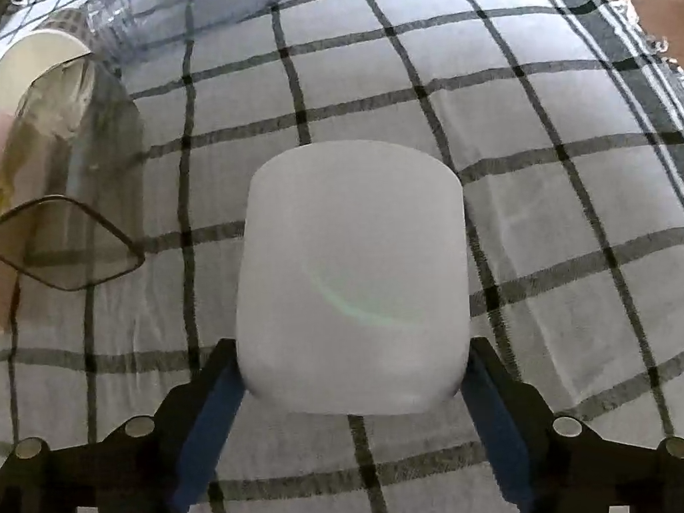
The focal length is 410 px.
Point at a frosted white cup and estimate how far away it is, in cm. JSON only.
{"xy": [351, 317], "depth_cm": 9.1}
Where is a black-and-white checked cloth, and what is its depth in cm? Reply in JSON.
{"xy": [625, 263], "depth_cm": 14.5}
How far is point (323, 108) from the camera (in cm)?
19.2
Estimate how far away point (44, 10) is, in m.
0.31
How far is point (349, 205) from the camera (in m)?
0.10
